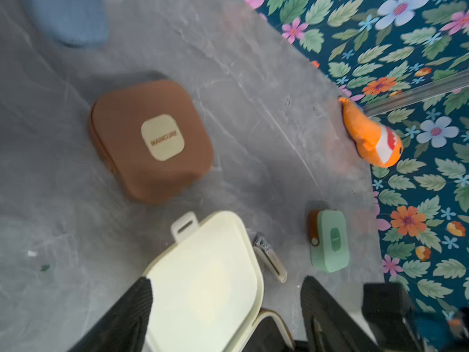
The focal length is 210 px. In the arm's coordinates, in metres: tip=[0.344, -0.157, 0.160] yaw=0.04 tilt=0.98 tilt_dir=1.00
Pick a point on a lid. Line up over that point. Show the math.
Lid: at (206, 278)
Spot straight below the gripper: (165, 268)
Error right in the picture ≈ 0.040 m
Error up in the picture ≈ -0.012 m
Picture right, in the arm's axes = (cos(yaw), sin(yaw)) = (cos(0.04), sin(0.04)) = (0.999, 0.040)
Picture up, in the arm's axes = (-sin(yaw), cos(yaw)) = (-0.040, 0.999)
Move = error right * picture right + error up * picture up = 0.040 * (0.999, 0.040) + (-0.012) * (-0.040, 0.999) = (0.040, -0.010) m
New position = tip + move = (0.344, -0.157) + (0.040, -0.010) = (0.384, -0.167) m
Distance to move = sqrt(0.040^2 + (-0.010)^2) = 0.041 m
Already lined up (within 0.02 m)? 0.041 >= 0.02, so no
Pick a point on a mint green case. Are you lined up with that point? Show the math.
Mint green case: at (330, 255)
Spot straight below the gripper: (165, 268)
Error right in the picture ≈ 0.344 m
Error up in the picture ≈ -0.015 m, after correcting for the viewing angle (in raw pixels, the point is above the landing spot)
Picture right, in the arm's axes = (cos(yaw), sin(yaw)) = (cos(0.04), sin(0.04)) = (0.999, 0.040)
Picture up, in the arm's axes = (-sin(yaw), cos(yaw)) = (-0.040, 0.999)
Move = error right * picture right + error up * picture up = 0.344 * (0.999, 0.040) + (-0.015) * (-0.040, 0.999) = (0.344, -0.001) m
New position = tip + move = (0.344, -0.157) + (0.344, -0.001) = (0.688, -0.158) m
Distance to move = sqrt(0.344^2 + (-0.001)^2) = 0.344 m
Lined up (within 0.02 m)? 0.344 >= 0.02, so no
